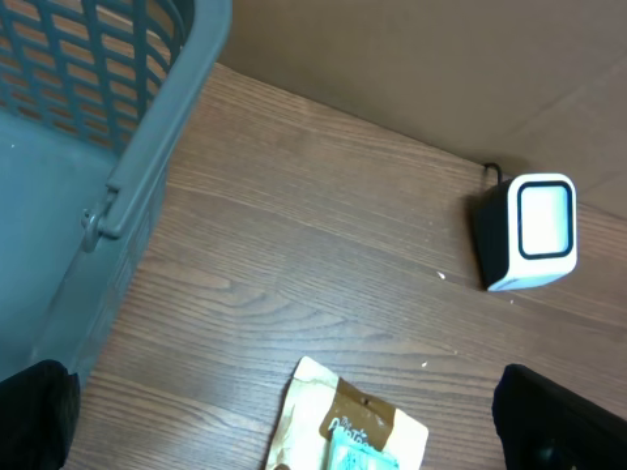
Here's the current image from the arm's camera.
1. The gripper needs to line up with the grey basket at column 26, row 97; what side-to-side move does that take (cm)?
Left: 23 centimetres
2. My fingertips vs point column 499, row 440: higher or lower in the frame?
Higher
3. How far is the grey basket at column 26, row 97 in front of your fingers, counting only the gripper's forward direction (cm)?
33 centimetres
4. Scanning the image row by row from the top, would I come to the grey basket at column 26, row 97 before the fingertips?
Yes
